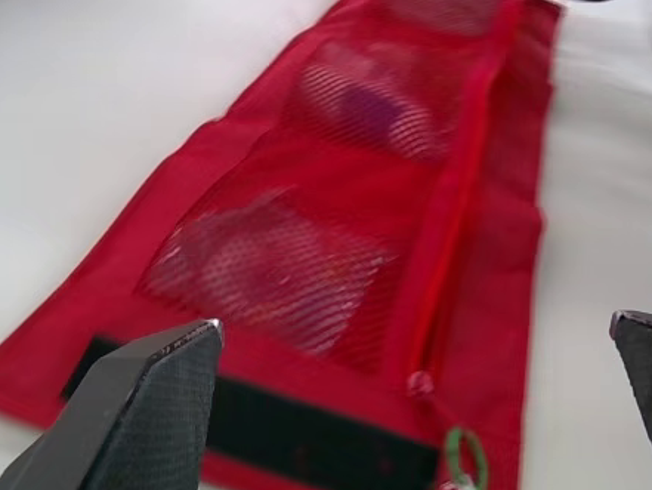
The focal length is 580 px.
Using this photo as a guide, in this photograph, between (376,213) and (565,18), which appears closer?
(376,213)

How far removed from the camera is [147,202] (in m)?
0.250

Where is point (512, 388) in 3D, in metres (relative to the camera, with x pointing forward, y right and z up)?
(0.211, 0.070, -0.054)

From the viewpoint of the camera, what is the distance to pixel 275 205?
25.9 centimetres

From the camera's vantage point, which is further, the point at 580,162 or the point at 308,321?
the point at 580,162

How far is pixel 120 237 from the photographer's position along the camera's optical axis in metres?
0.233

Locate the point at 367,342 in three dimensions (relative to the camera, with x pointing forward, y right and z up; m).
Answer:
(0.210, 0.015, -0.036)

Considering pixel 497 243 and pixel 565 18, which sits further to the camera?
pixel 565 18

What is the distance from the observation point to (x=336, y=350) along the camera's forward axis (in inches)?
8.14

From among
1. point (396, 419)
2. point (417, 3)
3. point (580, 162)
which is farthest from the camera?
point (417, 3)

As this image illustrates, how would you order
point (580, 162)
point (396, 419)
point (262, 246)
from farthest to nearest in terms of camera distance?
point (580, 162) > point (262, 246) > point (396, 419)

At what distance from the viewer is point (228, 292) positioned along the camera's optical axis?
0.219 m

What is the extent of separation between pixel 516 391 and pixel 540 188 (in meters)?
0.140

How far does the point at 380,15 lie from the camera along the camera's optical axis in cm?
42.2

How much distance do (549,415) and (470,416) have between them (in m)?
0.034

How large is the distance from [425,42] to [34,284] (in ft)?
0.941

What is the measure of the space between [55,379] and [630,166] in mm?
323

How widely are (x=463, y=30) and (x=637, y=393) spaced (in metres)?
0.366

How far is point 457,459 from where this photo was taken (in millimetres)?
179

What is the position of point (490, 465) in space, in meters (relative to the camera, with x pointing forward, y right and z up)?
(0.186, 0.055, -0.074)

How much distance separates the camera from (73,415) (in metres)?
0.069

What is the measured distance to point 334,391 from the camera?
196mm

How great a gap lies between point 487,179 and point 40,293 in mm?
210
